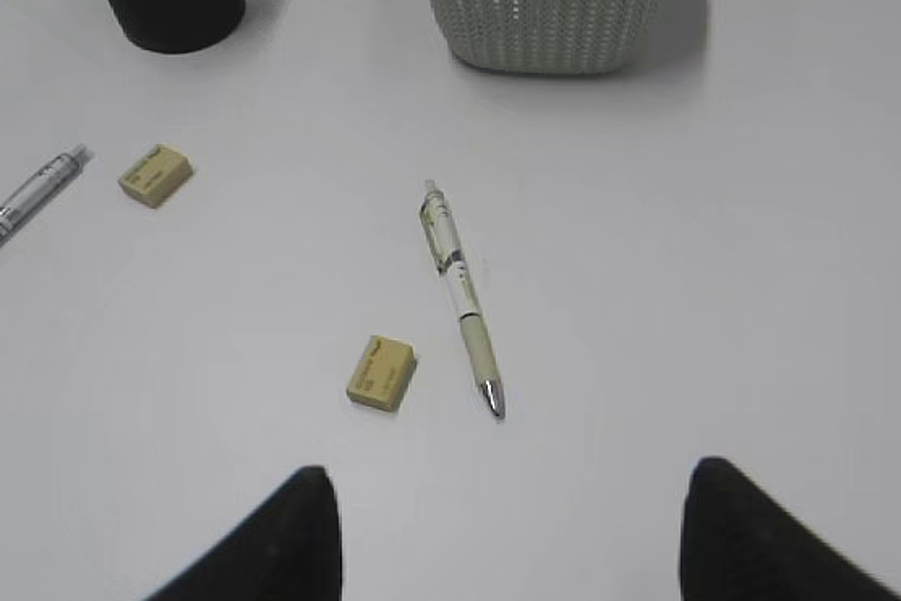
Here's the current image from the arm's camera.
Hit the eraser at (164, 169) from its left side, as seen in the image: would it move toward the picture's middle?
Yes
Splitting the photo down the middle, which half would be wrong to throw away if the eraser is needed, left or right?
Left
